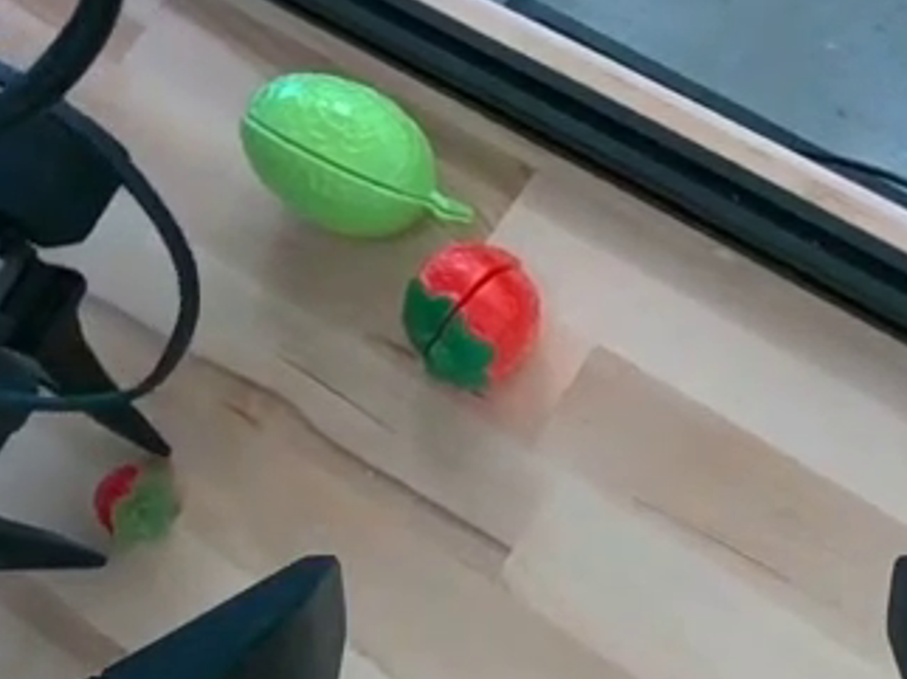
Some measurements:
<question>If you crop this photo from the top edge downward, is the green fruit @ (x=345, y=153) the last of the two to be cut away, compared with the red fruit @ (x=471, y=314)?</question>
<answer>No</answer>
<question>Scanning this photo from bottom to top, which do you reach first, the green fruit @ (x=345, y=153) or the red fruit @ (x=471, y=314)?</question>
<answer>The red fruit</answer>
